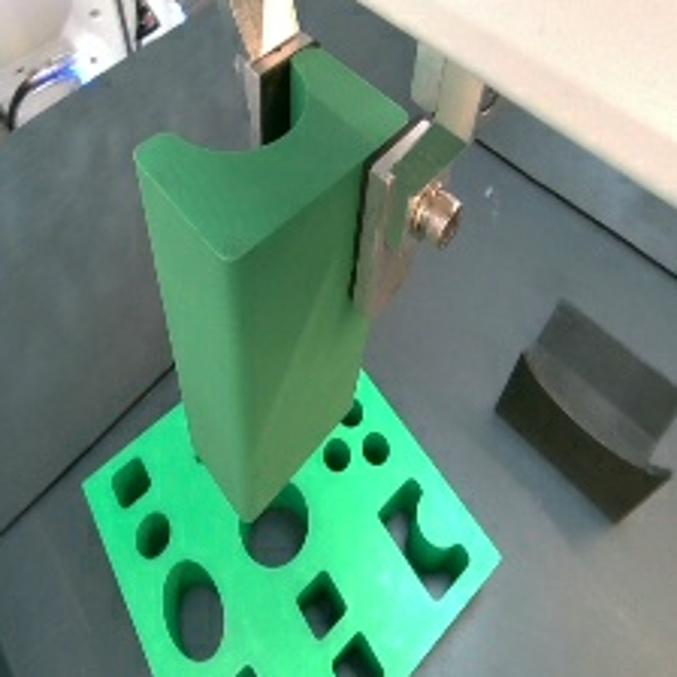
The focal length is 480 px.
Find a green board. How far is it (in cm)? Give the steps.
Location: (391, 557)
Opposite edges: (130, 615), (455, 493)
Apparent span = √((455 − 130)² + (615 − 493)²) = 347 px
Real span ≈ 24.3 cm
Distance = focal length × real span / apparent span = 480 × 24.3 / 347 = 33.6 cm
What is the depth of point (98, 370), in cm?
45.4
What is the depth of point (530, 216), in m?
0.561
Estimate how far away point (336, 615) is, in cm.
36.0
